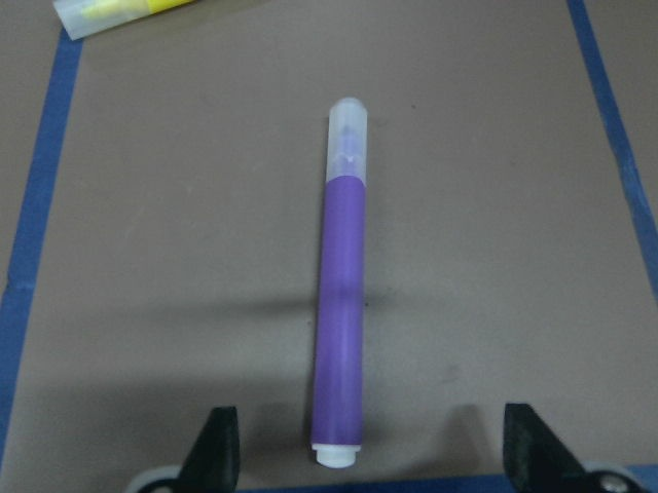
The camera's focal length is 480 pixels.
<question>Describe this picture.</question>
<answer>A purple marker with a clear cap lies on a dull greyish surface marked with blue tape, with part of a yellow item at the top and dark gripper fingers at the bottom.</answer>
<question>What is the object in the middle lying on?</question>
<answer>The marker is lying on a flat greyish surface.</answer>
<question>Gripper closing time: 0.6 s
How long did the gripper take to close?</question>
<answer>0.6 seconds</answer>
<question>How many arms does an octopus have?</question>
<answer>Eight arms</answer>
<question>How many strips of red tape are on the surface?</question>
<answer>None; the tape is blue.</answer>
<question>How far should I advance the hand so its fingertips are level with the purple pen near (341,340)? In millimetres, please. Just the number.</question>
<answer>6</answer>
<question>What horizontal-and-vertical displacement aligns the gripper with the purple pen near (341,340)? In millimetres, please. Just the number. Use signs: + is right and up.</question>
<answer>(-9, 25)</answer>
